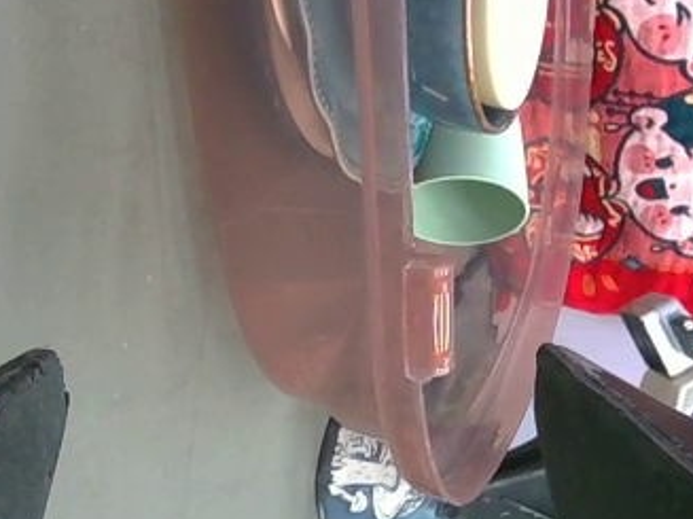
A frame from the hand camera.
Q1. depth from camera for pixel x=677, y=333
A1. 18.2 in

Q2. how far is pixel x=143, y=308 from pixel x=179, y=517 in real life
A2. 3.9 in

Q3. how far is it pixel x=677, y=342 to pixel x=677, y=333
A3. 0.2 in

